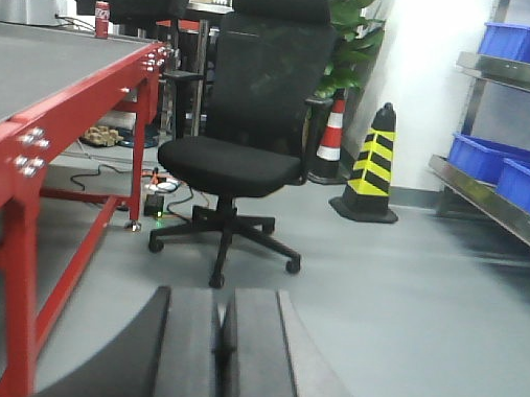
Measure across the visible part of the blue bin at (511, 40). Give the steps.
Actual size ≈ 14.4 cm
Edges: (508, 59), (515, 24)
Apparent size = √((515 - 508)² + (59 - 24)²) = 36 px
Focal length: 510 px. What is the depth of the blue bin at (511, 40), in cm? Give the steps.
Distance = focal length × actual size / apparent size = 510 × 14.4 / 36 = 204.0 cm
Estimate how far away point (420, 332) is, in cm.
177.4
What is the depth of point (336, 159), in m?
3.06
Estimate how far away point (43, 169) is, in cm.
81.5
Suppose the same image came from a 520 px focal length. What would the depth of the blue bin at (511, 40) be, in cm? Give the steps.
Distance = focal length × actual size / apparent size = 520 × 14.4 / 36 = 208.0 cm
